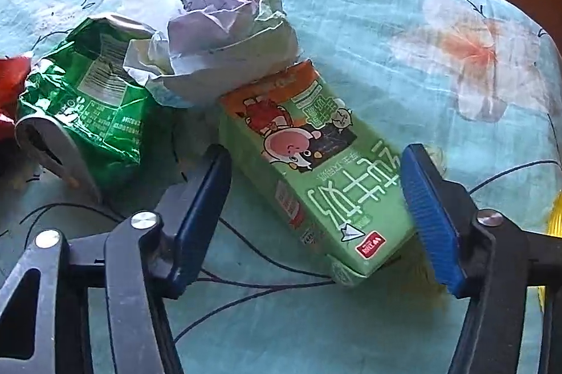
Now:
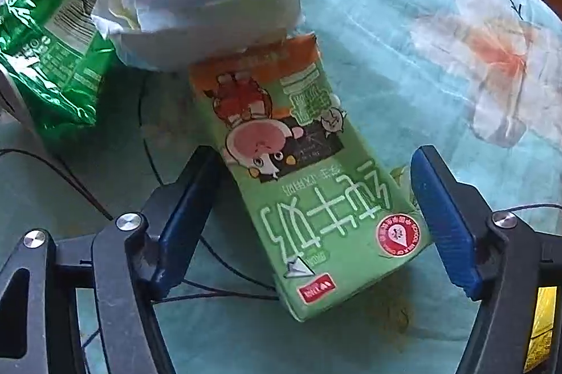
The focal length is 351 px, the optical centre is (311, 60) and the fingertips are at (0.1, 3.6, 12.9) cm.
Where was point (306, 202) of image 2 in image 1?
[339, 183]
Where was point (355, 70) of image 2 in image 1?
[350, 87]
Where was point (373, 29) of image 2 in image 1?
[358, 51]
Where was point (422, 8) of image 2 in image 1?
[396, 26]
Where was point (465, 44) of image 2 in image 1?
[439, 47]
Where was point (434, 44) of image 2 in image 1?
[412, 53]
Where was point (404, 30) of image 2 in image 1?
[385, 47]
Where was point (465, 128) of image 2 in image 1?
[453, 114]
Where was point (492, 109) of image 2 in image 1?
[473, 94]
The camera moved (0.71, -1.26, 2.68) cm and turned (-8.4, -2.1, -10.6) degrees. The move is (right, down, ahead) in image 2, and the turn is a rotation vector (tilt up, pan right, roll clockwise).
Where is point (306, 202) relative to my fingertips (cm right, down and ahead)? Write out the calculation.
In image 1: (339, 183)
Lens distortion: small
With the camera's turn undone = (339, 183) rotated by (8.4, 2.1, 10.6) degrees = (333, 132)
Disparity in y = 132 − 202 = -70 px
Pixels from centre = 132 − 60 = 72 px
Depth = (focal length × move down − pixels from centre × move ahead) / disparity = (351 × (-1.26) − 72 × 2.68) / (-70) = (-442.26 − 192.96) / (-70) = -635.22 / (-70) = 9.1 cm
Right of the camera ≈ -0.1 cm
Down from the camera ≈ 3.9 cm
Offset = (right, down, depth) − fingertips = (-0.1, 3.9, 9.1) − (0.1, 3.6, 12.9) = (-0.2, 0.3, -3.8) cm
Would the fingertips close on that exact spot? maybe
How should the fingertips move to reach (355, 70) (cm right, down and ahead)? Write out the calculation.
In image 1: (350, 87)
Lens distortion: small
With the camera's turn undone = (350, 87) rotated by (8.4, 2.1, 10.6) degrees = (362, 44)
Disparity in y = 44 − 70 = -26 px
Pixels from centre = 44 − 60 = -16 px
Depth = (focal length × move down − pixels from centre × move ahead) / disparity = (351 × (-1.26) − (-16) × 2.68) / (-26) = (-442.26 − (-42.88)) / (-26) = -399.38 / (-26) = 15.4 cm
Right of the camera = (x − centre x) × depth / focal length = (355 − 311) × 15.4 / 351 = 1.9 cm
Down from the camera = (y − centre y) × depth / focal length = (70 − 60) × 15.4 / 351 = 0.4 cm
Offset = (right, down, depth) − fingertips = (1.9, 0.4, 15.4) − (0.1, 3.6, 12.9) = (1.8, -3.2, 2.5) cm
Would the fingertips close on that exact spot? no
